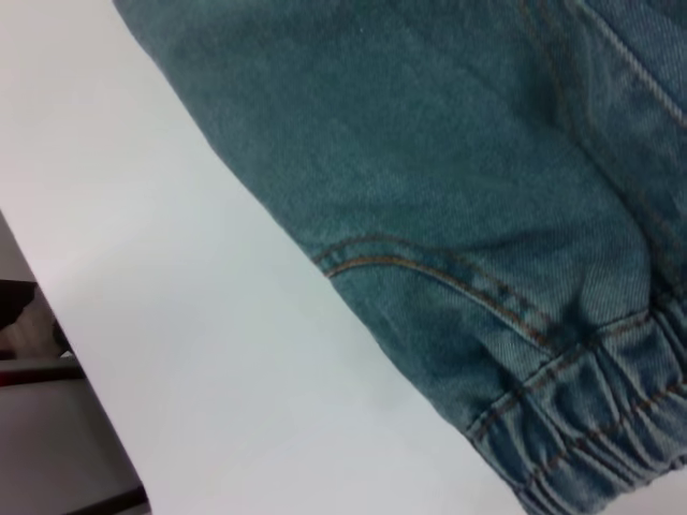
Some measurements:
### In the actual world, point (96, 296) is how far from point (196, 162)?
approx. 0.079 m

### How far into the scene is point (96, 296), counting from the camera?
approx. 0.299 m

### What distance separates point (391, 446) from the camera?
approx. 0.243 m

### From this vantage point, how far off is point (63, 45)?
approx. 0.317 m

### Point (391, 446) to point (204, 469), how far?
approx. 0.082 m

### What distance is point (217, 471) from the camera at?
approx. 0.268 m

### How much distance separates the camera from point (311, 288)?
approx. 0.259 m

